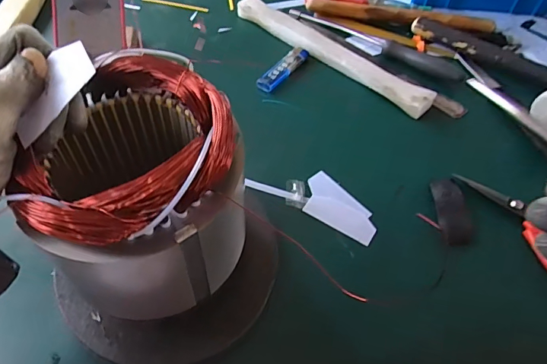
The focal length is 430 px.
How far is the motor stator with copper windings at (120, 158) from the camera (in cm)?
32.1
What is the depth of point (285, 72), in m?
0.539
